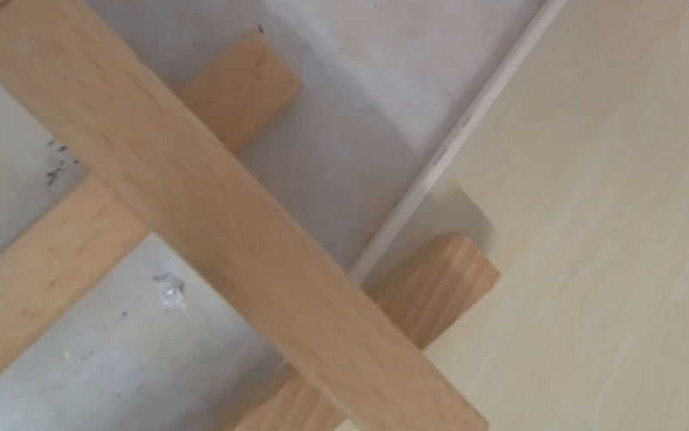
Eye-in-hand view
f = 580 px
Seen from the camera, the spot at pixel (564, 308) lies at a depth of 19.4 centimeters.
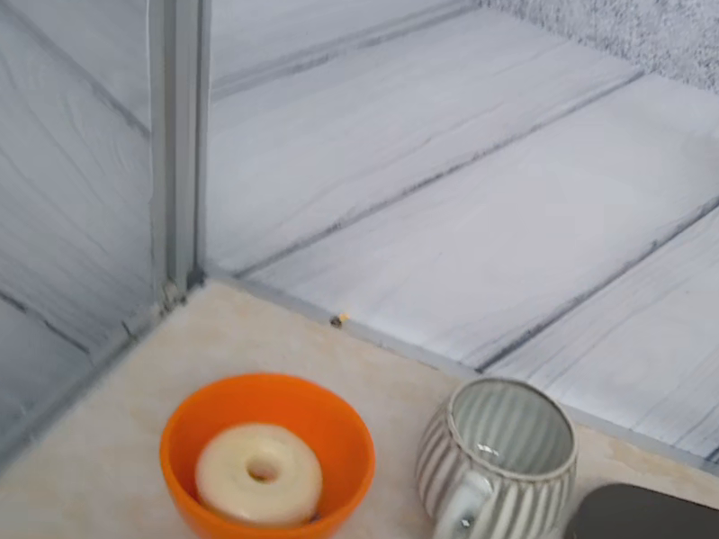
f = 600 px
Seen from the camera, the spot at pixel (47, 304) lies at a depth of 42.6 centimeters.
